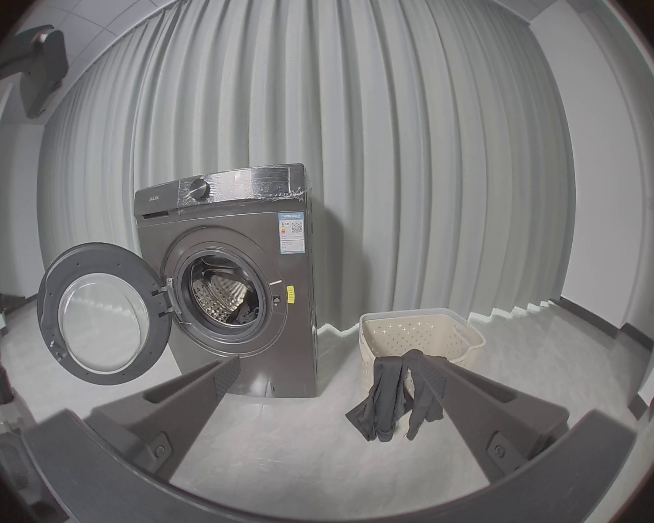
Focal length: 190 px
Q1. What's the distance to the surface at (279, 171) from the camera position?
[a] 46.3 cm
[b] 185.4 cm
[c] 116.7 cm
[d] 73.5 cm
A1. a

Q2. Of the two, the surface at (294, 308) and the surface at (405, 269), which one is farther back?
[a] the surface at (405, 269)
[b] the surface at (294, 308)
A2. a

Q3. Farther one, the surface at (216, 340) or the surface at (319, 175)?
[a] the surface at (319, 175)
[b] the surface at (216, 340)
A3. a

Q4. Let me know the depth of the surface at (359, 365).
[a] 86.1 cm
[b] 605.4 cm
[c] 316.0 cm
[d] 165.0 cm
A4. a

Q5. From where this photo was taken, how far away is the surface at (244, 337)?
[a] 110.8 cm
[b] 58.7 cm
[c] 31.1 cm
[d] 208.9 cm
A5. b

